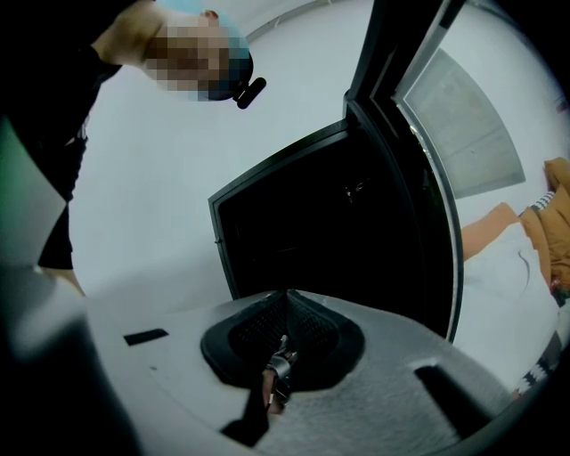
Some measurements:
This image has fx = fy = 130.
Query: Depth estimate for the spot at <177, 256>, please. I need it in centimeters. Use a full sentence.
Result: Looking through the camera, the spot at <177, 256> is about 47.1 centimeters away.
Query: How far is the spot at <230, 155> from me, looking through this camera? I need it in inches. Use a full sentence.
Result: The depth of the spot at <230, 155> is 27.5 inches.
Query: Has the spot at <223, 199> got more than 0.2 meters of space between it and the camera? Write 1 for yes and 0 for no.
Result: 1
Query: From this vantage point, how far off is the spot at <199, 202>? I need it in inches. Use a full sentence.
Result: Measured from the camera, the spot at <199, 202> is 24.5 inches away.
